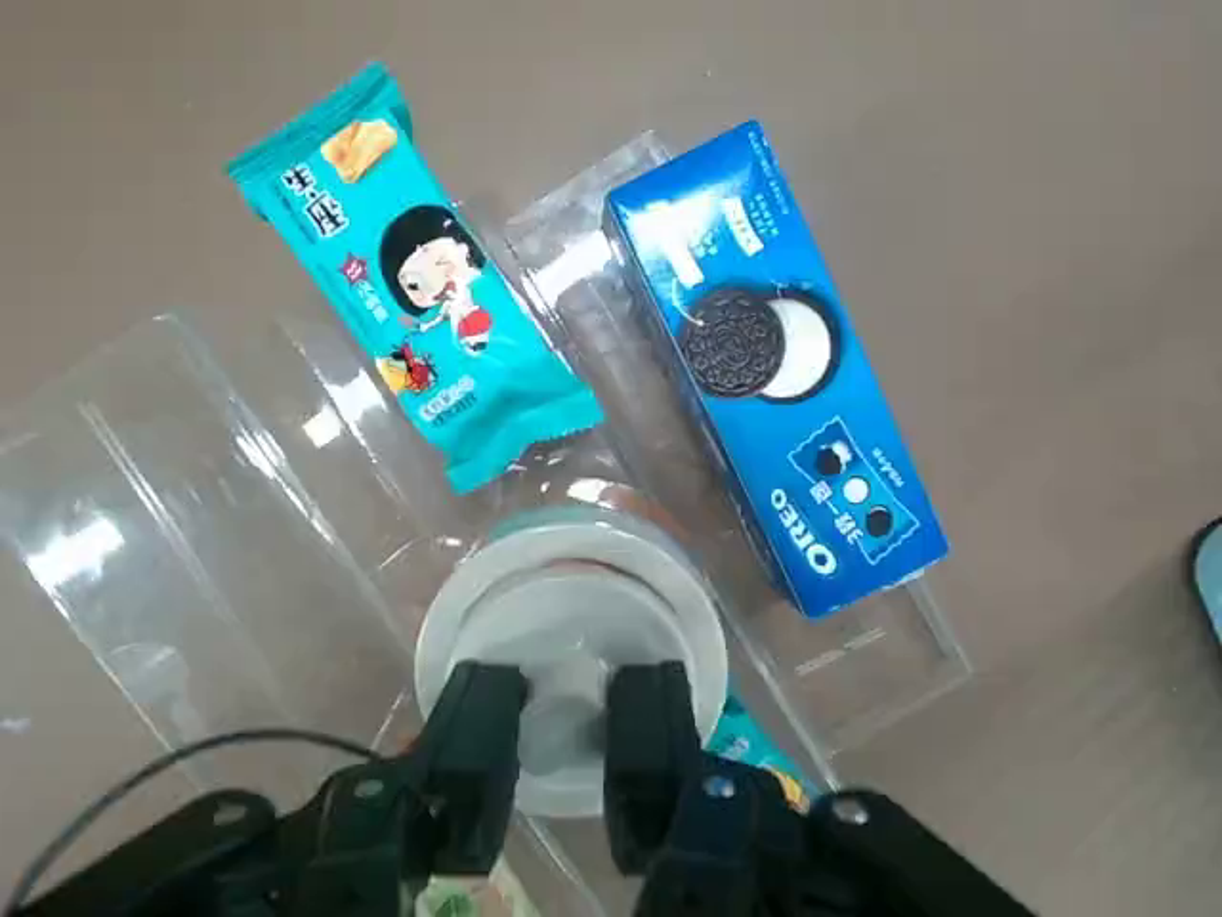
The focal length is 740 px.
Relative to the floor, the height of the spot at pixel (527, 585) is twenty centimetres.
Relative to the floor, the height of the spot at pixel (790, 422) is eight centimetres.
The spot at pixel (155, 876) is twenty-seven centimetres above the floor.
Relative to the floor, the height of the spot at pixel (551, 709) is twenty-one centimetres.
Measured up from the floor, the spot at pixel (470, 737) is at twenty-four centimetres.
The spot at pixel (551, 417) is eleven centimetres above the floor.
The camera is thirty-five centimetres above the floor.
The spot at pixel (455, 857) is twenty-five centimetres above the floor.
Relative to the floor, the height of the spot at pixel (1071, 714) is zero centimetres.
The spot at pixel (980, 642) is zero centimetres above the floor.
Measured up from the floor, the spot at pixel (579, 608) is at twenty centimetres.
